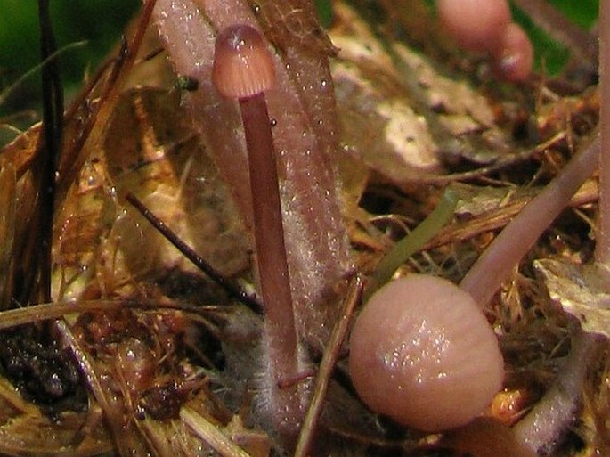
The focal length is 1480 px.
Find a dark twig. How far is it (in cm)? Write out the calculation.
Location: (194, 257)
Opposite edges: (125, 196), (262, 312)
Size in the image = √((262 - 125)² + (312 - 196)²) = 180 px
Real size ≈ 1.3 cm
Depth = focal length × real size / size in the image = 1480 × 1.3 / 180 = 10.7 cm
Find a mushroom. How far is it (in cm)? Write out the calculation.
Location: (269, 234)
Opposite edges: (240, 24), (290, 434)
Size in the image = √((290 - 240)² + (434 - 24)²) = 413 px
Real size ≈ 2.6 cm
Depth = focal length × real size / size in the image = 1480 × 2.6 / 413 = 9.3 cm
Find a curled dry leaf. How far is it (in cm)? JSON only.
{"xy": [579, 292], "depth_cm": 10.0}
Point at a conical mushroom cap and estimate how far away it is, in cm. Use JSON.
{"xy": [242, 63], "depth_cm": 8.9}
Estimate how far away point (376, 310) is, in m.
0.095
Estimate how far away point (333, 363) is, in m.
0.099
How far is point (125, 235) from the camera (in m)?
0.113
